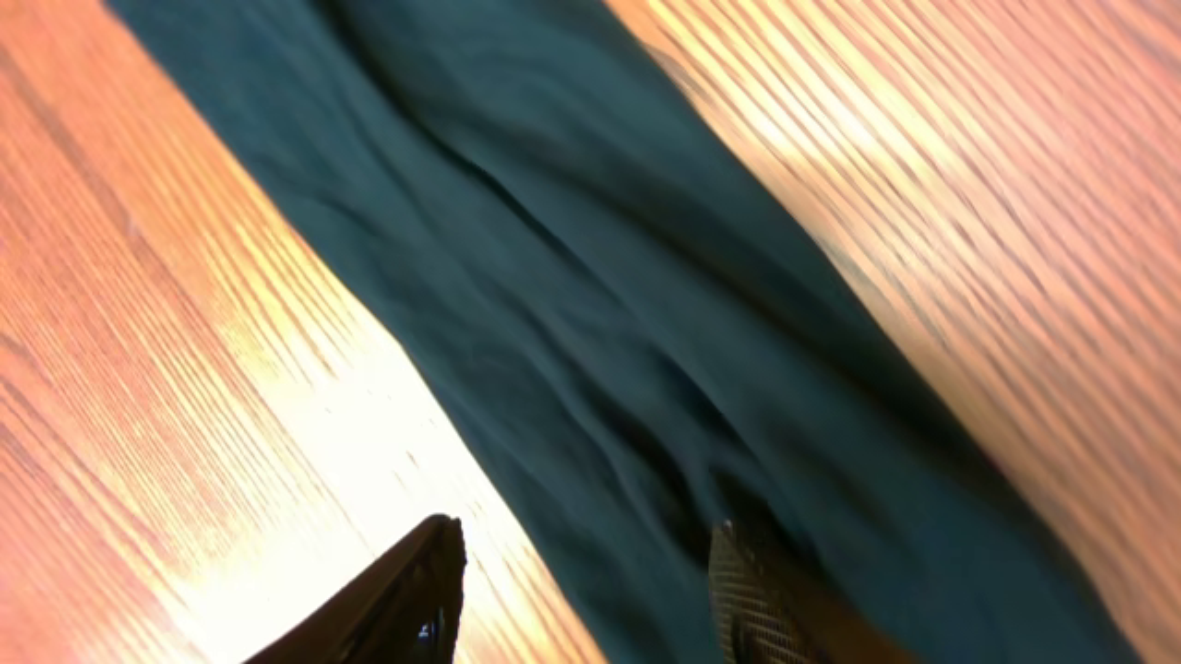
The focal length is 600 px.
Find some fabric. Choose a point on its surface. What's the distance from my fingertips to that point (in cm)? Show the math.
Where the fingertips would meet: at (583, 549), depth ≈ 9.5 cm
Fabric: at (674, 384), depth ≈ 18.4 cm
Ahead = object depth - fingertip depth = 18.4 - 9.5 = 8.9 cm
Right of the fingertips ≈ 2.8 cm
Down from the fingertips ≈ -1.8 cm
Total distance = sqrt(ahead^2 + right^2 + down^2) = sqrt(8.9^2 + 2.8^2 + (-1.8)^2) = 9.5 cm
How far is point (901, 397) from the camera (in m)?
0.166
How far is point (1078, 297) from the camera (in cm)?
15.1
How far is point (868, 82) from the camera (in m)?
0.159
